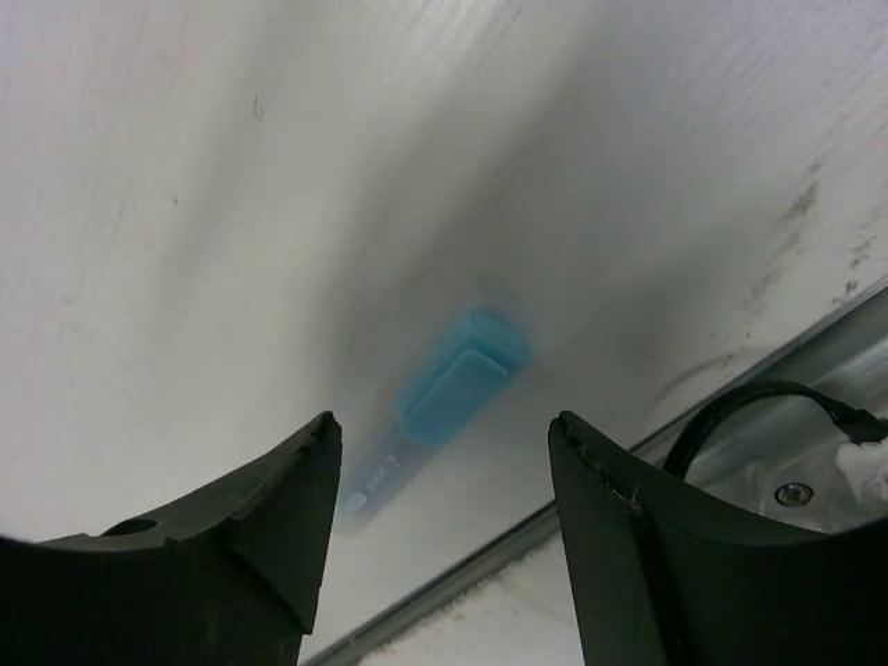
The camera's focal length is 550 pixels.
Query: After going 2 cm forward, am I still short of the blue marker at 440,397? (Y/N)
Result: N
